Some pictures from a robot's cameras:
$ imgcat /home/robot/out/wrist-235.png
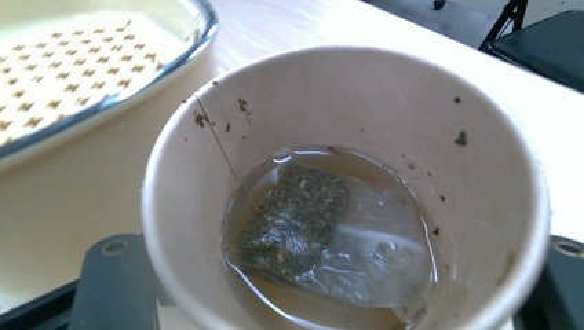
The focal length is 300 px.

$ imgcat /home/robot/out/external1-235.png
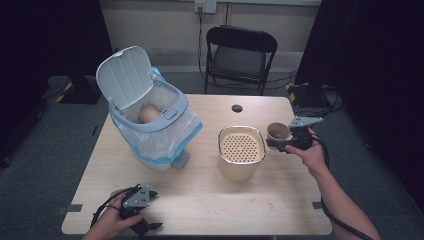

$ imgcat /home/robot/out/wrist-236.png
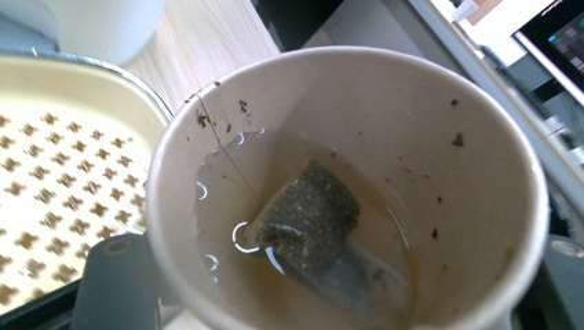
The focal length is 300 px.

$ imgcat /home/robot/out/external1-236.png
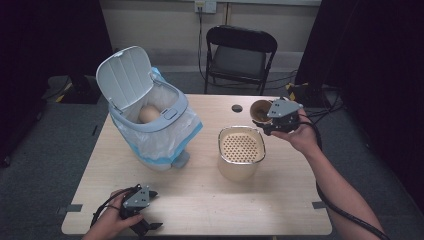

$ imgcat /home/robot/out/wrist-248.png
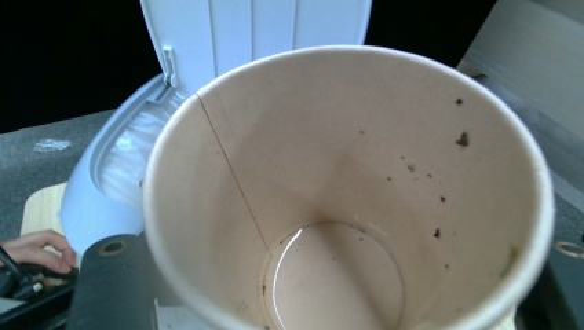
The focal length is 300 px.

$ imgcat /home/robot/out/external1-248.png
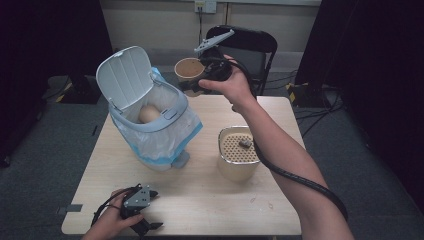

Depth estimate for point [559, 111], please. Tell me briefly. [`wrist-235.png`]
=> The picture puts point [559, 111] at a depth of 26.5 centimetres.
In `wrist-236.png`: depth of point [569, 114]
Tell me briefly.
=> Point [569, 114] sits 126.3 centimetres from the camera.
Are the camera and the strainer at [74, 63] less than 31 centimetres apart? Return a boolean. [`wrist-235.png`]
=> True
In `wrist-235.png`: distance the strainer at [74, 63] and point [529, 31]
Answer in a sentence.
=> Between the strainer at [74, 63] and point [529, 31], the distance is 101.1 centimetres.
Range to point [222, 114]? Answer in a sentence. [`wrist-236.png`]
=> Relative to the camera, point [222, 114] sits at a depth of 10.7 centimetres.
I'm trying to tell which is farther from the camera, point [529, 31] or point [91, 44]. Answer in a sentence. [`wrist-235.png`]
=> Comparing point [529, 31] with point [91, 44], the object at greater depth is point [529, 31].
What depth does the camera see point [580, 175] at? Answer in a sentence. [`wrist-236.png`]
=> The estimated depth of point [580, 175] from the camera is 105.6 centimetres.
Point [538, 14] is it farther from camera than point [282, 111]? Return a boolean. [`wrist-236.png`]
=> True
